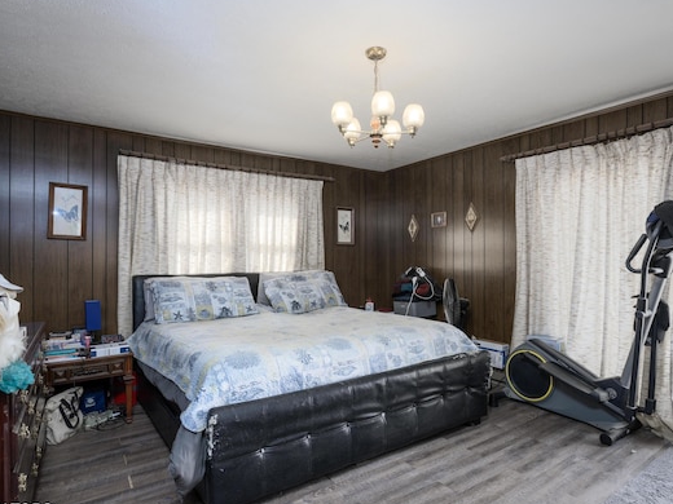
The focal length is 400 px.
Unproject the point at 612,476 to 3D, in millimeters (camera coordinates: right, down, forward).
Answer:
(1675, 1360, 2345)

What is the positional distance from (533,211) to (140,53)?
3.49 meters

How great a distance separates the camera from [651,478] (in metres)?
2.31

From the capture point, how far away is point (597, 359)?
10.9ft

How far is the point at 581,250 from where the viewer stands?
11.3 ft

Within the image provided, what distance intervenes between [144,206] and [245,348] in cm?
237

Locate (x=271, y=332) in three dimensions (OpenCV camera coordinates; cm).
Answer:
(-47, 58, 289)

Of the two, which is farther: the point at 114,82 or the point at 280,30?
the point at 114,82

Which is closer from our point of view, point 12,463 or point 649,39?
point 12,463

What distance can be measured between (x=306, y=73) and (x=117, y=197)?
2.35 m

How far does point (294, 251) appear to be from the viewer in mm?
4923

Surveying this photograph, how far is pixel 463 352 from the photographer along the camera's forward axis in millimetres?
3053

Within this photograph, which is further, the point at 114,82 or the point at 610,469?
the point at 114,82

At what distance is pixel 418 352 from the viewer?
284 centimetres

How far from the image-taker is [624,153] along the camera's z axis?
3.21 meters

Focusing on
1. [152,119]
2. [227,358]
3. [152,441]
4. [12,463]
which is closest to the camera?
[12,463]

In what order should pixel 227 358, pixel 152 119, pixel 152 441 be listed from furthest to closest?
pixel 152 119, pixel 152 441, pixel 227 358

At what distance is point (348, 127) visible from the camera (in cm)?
254

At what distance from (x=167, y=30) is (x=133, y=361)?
2635 mm

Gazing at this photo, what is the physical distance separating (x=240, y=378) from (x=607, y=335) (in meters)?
3.00

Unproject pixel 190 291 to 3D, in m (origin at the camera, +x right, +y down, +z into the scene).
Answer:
(-1.31, 0.36, 3.64)

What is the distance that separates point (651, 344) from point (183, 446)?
3.15 meters

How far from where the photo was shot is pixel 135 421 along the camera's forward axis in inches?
129
